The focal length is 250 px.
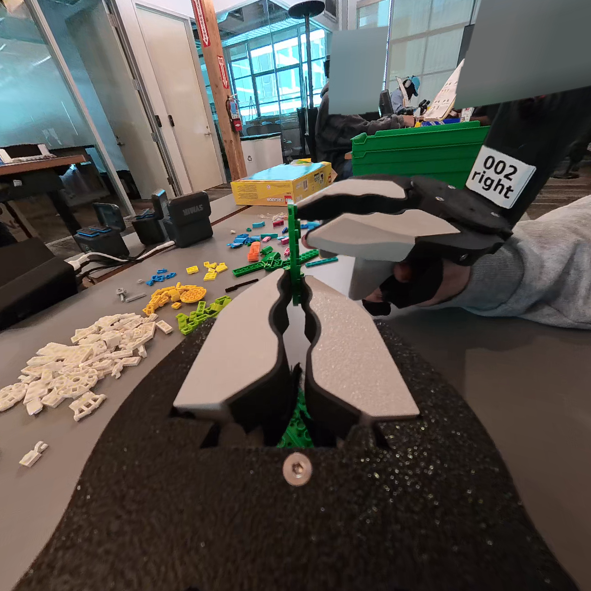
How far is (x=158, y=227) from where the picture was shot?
1.611ft

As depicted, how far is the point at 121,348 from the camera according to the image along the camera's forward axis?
0.25 m

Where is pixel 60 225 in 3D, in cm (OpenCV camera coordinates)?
(-308.6, -91.2, 325.4)

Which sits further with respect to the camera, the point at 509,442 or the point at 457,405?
the point at 509,442

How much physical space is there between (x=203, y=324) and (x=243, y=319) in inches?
0.57

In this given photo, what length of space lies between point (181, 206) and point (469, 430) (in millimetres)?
469

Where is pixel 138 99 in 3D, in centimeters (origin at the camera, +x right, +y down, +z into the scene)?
(-226.6, -282.3, 359.6)

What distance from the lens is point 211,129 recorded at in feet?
15.35

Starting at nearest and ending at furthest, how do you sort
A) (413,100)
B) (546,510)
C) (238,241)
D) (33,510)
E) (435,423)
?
(435,423) < (546,510) < (33,510) < (238,241) < (413,100)

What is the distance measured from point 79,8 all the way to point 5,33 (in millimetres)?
1009

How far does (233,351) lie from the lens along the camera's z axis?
80mm

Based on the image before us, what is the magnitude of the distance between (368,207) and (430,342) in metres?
0.13

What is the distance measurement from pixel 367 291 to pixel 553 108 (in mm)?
137

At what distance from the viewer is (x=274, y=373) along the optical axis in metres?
0.07

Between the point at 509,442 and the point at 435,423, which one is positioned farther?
the point at 509,442

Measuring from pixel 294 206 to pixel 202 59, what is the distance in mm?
6169

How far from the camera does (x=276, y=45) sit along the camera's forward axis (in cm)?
478.7

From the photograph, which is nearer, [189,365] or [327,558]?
[327,558]

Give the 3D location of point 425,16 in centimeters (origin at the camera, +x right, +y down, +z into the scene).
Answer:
(253.0, -545.8, 490.9)

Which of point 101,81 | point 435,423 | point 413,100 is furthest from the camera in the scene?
point 413,100

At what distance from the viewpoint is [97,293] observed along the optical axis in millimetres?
355

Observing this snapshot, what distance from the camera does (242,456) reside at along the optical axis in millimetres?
51

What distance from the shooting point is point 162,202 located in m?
0.49
